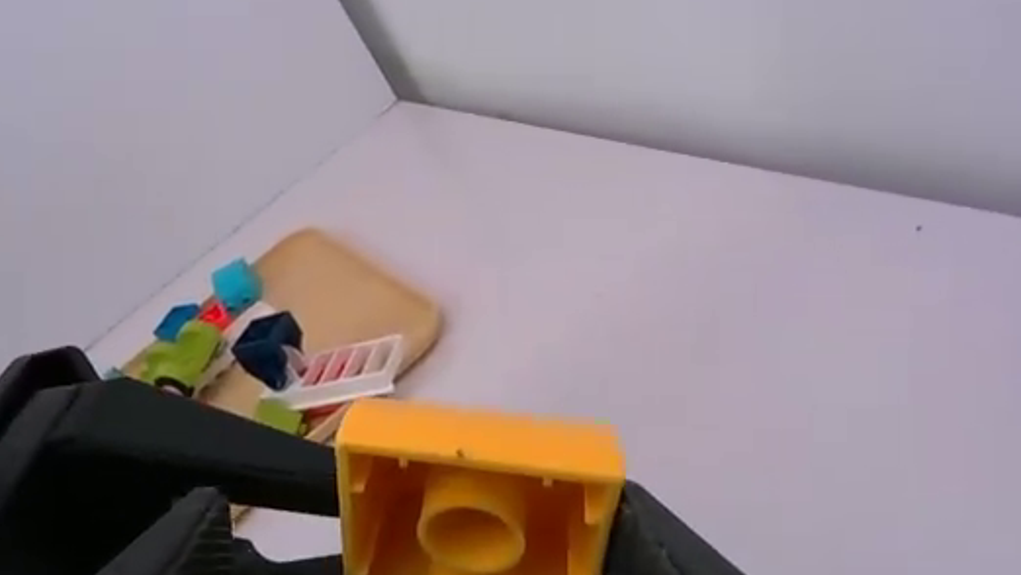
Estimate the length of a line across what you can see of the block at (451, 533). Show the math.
Physical span ≈ 3.2 cm
Edges: (341, 507), (602, 569)
Apparent span = √((602 - 341)² + (569 - 507)²) = 268 px
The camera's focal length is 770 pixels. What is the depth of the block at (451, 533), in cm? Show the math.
Depth = focal length × physical span / apparent span = 770 × 3.2 / 268 = 9.2 cm
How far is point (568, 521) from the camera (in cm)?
9.3
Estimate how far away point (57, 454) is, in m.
0.126
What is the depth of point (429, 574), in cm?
9.9
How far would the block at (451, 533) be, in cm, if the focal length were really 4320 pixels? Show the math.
Depth = focal length × physical span / apparent span = 4320 × 3.2 / 268 = 51.6 cm
